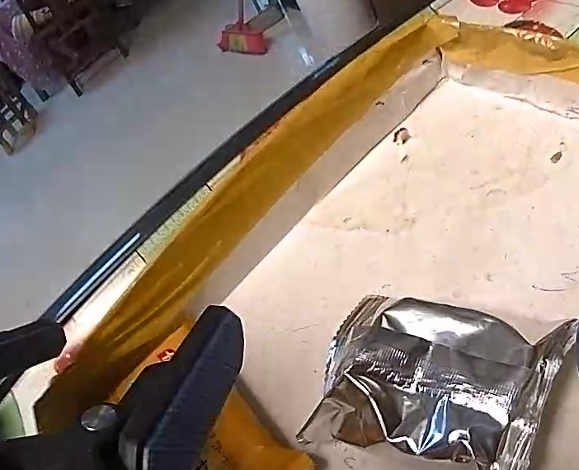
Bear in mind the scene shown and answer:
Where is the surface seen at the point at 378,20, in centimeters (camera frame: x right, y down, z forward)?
(30.1, -77.5, 170.1)

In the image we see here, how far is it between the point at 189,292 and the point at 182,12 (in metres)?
3.174

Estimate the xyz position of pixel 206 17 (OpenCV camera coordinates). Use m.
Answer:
(-0.520, -1.212, 2.705)

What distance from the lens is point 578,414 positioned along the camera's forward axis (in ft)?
0.482

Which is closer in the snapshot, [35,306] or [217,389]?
[217,389]

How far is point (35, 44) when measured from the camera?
2.678 metres

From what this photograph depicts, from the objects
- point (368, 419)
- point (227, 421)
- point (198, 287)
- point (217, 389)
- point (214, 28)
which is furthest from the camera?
point (214, 28)

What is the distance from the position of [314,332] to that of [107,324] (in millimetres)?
95

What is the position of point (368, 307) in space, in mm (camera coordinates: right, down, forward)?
(33, 31, 212)

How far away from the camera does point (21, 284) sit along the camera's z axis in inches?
73.12

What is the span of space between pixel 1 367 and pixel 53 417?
0.042 m

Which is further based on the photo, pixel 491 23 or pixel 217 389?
pixel 491 23

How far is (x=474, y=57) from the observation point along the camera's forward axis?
0.239 m

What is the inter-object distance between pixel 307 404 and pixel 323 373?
0.015 m

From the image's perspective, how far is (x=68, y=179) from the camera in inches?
86.65

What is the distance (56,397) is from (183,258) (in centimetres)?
9.4

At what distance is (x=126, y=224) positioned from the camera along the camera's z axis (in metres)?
1.742

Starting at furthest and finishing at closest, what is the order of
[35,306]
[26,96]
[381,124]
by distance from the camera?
[26,96]
[35,306]
[381,124]

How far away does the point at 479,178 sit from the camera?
22.6cm

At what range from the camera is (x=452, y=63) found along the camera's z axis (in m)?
0.256

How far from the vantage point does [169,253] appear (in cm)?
23.0

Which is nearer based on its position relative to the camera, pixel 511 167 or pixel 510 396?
pixel 510 396

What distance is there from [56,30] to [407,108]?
3047 mm
